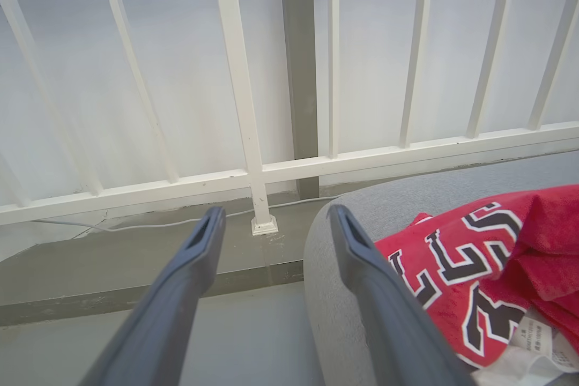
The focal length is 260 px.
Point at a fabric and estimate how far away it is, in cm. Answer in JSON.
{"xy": [540, 229], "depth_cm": 13.5}
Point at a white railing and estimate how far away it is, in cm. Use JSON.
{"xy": [257, 175], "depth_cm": 66.1}
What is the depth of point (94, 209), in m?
0.66
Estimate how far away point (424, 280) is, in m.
0.16
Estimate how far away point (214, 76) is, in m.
0.77
